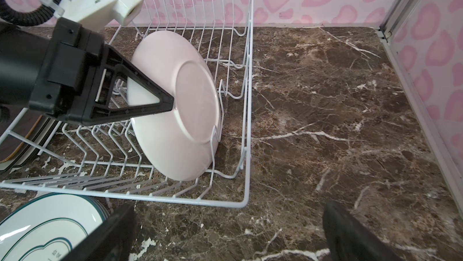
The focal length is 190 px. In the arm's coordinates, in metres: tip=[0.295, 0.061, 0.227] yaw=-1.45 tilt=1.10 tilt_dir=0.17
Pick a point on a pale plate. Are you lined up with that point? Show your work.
Pale plate: at (172, 135)
Where the gripper would land if lowered straight down: (241, 239)
Error right in the image ≈ -0.072 m
Error up in the image ≈ 0.093 m
Image right, in the arm's axes = (cos(yaw), sin(yaw)) = (cos(-1.45), sin(-1.45)) = (0.121, -0.993)
Image up, in the arm's axes = (-sin(yaw), cos(yaw)) = (0.993, 0.121)
Move = error right · image right + error up · image up = -0.072 · (0.121, -0.993) + 0.093 · (0.993, 0.121) = (0.084, 0.083) m
Target = tip + move = (0.295, 0.061) + (0.084, 0.083) = (0.379, 0.144) m
Length of the move = √(0.084² + 0.083²) = 0.118 m
Lined up (within 0.02 m)? 0.118 ≥ 0.02, so no
